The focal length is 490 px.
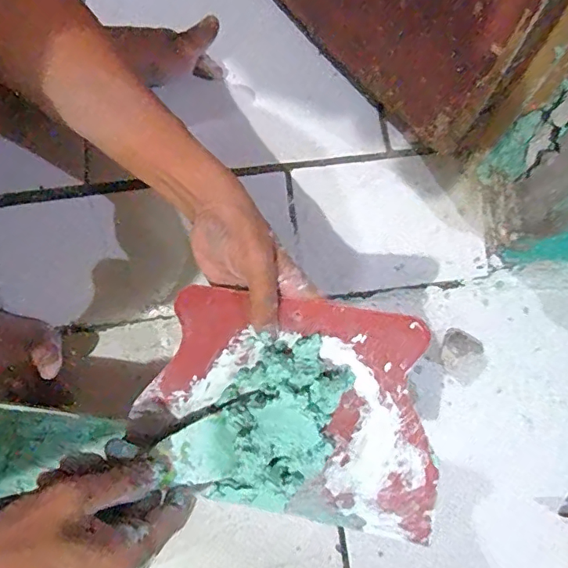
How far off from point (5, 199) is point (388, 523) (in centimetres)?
44.1

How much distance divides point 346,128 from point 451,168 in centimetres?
11.1

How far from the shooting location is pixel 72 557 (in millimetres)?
247

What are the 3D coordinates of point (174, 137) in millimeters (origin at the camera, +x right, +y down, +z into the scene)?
(-77, -103, 347)

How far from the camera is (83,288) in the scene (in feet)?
1.624

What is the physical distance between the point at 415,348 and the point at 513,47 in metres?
0.213

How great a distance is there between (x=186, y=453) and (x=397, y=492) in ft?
0.455

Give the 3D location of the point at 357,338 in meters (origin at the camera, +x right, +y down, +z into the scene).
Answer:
(0.050, 0.037, 0.335)

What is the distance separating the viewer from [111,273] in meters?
0.492

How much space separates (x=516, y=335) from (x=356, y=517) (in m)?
0.272

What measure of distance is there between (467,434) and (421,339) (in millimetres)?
196

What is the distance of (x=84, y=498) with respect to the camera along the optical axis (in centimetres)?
26.2

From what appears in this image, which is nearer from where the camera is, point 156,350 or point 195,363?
point 195,363

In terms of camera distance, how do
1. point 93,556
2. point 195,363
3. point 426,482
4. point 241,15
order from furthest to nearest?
point 241,15 > point 195,363 > point 426,482 > point 93,556

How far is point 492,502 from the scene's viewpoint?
448 mm

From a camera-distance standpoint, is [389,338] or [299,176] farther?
[299,176]

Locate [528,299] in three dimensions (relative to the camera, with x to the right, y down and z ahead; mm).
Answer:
(249, 16, 501)

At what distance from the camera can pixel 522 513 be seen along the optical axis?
0.446m

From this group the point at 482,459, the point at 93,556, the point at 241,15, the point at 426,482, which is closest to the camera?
the point at 93,556

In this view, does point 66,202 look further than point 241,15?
No

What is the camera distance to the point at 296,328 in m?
0.347

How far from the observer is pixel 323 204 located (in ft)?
1.595

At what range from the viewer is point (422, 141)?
0.463 metres
